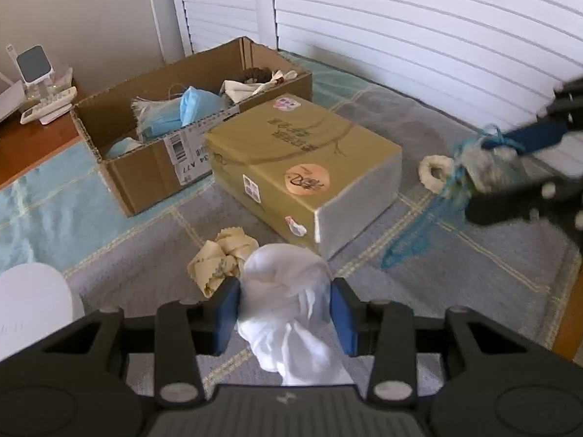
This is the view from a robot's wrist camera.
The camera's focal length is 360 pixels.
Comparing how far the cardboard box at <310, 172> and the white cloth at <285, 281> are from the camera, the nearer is the white cloth.
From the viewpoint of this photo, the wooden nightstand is 21.5 in away.
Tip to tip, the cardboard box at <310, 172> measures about 5.9 in.
